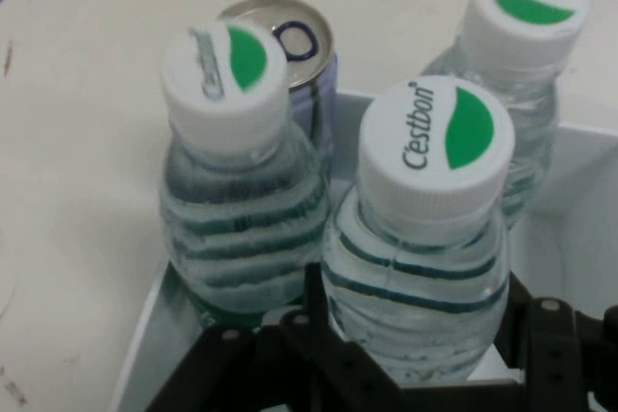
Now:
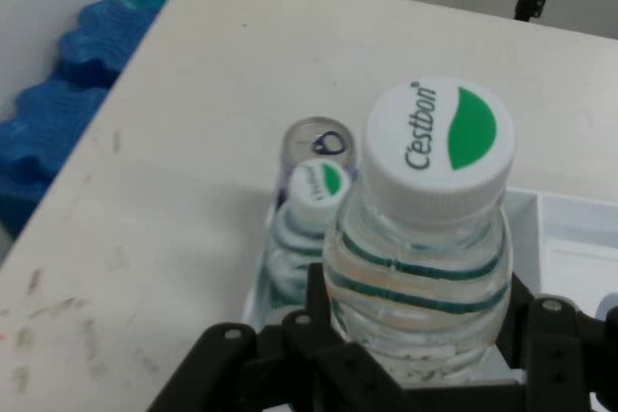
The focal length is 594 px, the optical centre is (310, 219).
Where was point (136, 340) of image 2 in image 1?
[8, 351]
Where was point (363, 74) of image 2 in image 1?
out of view
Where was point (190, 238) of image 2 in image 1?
[102, 197]
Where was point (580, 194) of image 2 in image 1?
out of view
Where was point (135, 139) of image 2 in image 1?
[34, 54]
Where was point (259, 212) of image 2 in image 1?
hidden
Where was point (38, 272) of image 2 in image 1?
out of view
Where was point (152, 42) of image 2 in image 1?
out of view
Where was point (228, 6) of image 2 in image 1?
out of view
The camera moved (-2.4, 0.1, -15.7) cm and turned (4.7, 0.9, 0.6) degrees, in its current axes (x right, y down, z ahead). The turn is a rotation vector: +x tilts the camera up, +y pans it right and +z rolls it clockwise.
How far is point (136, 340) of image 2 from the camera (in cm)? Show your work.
In image 1: (8, 351)
Lens distortion: small
Without the rotation = (8, 351) rotated by (-4.7, -0.9, -0.6) degrees = (-9, 408)
Shift in x = -9 - 136 = -145 px
Pixels from centre = -9 - 310 = -319 px
Depth = (focal length * move right - pixels from centre * move ahead) / shift = (594 * (-2.4) - (-319) * (-15.7)) / (-145) = (-1425.6 - 5008.3) / (-145) = -6433.9 / (-145) = 44.4 cm
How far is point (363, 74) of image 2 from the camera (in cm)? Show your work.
In image 1: out of view, so can't triangulate
Depth ≈ 61.2 cm
